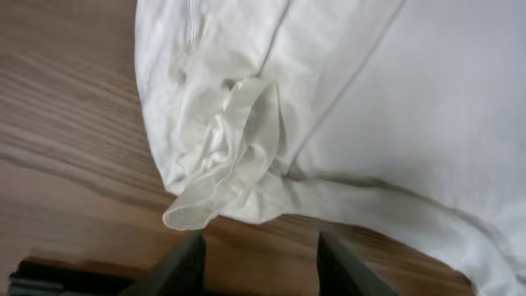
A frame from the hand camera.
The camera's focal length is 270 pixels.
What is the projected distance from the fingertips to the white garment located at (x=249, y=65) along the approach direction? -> Close to 6.0 in.
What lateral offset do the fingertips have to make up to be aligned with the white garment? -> Maybe 0.4 in to the left.
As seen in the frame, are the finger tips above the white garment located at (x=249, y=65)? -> No.
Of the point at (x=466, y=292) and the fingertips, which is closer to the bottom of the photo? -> The point at (x=466, y=292) is closer to the bottom edge than the fingertips.
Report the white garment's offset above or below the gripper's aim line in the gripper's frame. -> That's 1.5 in up, gripper frame.
